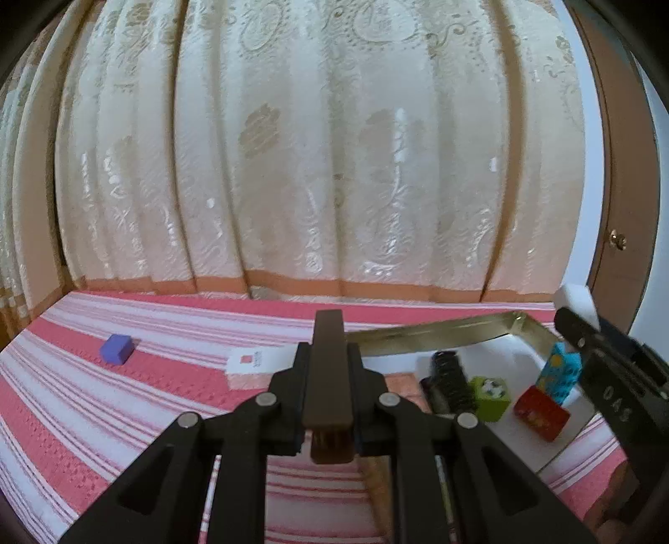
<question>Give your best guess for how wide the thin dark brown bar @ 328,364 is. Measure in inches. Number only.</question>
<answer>0.6</answer>
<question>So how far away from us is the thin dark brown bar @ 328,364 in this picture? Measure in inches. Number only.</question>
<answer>3.9</answer>
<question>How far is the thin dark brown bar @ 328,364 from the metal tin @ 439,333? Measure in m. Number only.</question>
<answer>0.226</answer>
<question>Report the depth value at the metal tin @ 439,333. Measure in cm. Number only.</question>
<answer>27.9</answer>
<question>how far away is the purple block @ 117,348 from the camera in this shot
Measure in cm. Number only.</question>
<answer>22.9</answer>
